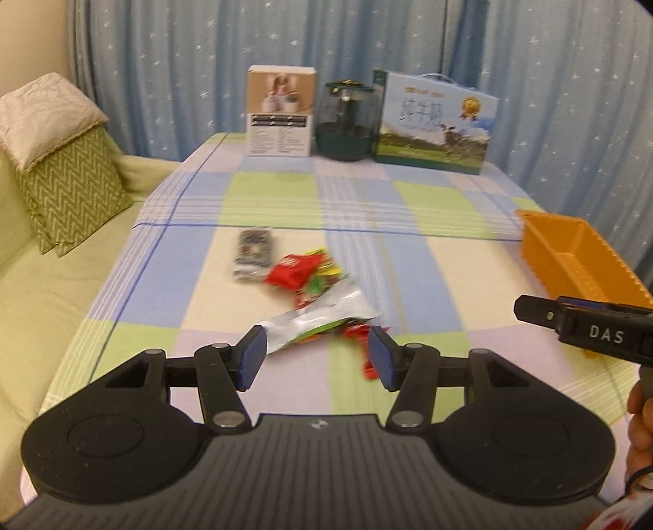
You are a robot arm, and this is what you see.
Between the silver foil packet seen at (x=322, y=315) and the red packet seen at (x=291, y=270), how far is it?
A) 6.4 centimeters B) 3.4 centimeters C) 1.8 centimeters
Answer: A
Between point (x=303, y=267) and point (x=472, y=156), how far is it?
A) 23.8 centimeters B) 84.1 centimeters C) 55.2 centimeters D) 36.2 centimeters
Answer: C
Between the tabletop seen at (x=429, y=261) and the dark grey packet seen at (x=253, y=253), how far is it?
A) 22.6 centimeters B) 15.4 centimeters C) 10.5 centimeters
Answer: A
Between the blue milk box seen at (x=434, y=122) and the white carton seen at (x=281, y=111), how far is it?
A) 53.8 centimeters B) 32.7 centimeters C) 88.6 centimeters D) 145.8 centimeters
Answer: B
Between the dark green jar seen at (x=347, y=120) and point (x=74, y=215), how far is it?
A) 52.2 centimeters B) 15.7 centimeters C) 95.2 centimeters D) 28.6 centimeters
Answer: C
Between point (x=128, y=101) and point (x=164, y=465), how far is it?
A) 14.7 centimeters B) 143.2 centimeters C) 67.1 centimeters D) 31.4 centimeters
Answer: B
